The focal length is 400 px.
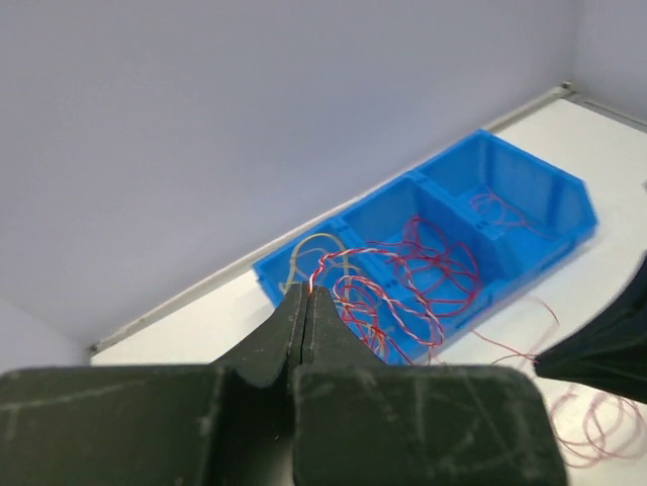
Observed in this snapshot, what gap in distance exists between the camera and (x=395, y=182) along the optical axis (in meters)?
0.651

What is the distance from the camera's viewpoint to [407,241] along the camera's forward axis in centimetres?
69.6

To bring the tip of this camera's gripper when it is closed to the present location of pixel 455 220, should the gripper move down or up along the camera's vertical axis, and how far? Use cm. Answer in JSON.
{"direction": "up", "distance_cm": 5.8}

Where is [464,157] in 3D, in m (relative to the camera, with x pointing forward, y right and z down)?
(0.688, 0.241, -0.159)

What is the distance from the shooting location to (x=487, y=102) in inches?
32.64

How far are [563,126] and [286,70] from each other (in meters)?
0.569

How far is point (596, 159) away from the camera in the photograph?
0.709 m

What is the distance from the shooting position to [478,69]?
765 millimetres

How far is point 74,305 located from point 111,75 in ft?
1.382

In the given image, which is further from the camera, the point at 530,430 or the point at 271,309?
the point at 271,309

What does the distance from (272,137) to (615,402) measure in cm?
60.9

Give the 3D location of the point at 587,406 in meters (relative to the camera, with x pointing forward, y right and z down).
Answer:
(0.467, 0.312, 0.188)

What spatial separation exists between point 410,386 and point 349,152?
2.475 ft

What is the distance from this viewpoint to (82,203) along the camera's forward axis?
60.7cm

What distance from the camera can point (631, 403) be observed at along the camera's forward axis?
457mm

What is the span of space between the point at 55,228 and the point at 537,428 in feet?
2.406

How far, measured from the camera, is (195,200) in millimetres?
688

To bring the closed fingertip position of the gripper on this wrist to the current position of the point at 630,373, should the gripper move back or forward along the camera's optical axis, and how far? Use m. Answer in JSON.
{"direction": "forward", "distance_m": 0.112}

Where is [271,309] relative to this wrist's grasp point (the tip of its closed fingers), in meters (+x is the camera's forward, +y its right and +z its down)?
(0.549, -0.091, 0.090)

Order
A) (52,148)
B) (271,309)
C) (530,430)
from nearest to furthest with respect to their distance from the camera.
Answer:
(530,430), (52,148), (271,309)

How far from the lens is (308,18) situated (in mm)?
580

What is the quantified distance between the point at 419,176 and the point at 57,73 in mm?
526

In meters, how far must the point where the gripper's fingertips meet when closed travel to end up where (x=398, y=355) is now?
0.414

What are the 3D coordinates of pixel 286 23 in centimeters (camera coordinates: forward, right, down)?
(57.1, -5.8, -32.7)

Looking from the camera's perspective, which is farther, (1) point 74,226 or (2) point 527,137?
(2) point 527,137

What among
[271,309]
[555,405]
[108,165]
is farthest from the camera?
[271,309]
